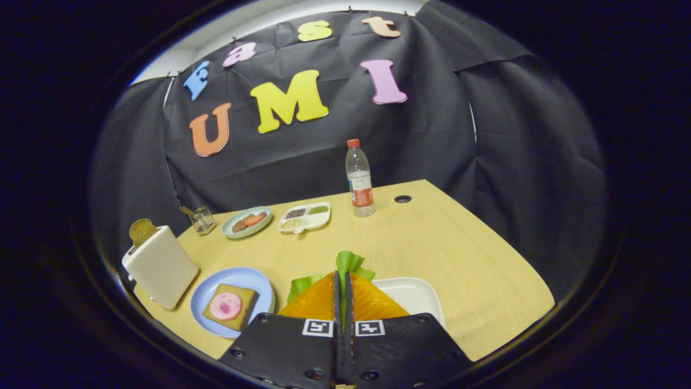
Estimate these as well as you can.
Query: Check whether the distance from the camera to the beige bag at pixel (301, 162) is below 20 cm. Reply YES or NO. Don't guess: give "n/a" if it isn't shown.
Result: n/a
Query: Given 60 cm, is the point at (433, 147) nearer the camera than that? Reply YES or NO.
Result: NO.
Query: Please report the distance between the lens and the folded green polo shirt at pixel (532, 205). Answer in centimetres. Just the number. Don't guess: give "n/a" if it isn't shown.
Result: n/a
